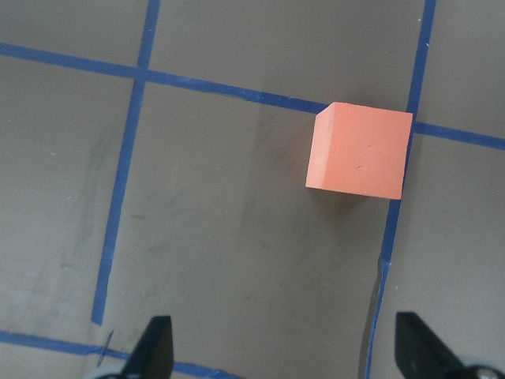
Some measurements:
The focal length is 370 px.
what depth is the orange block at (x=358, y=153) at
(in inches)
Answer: 10.2 in
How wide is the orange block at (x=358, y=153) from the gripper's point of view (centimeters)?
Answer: 7.3 cm
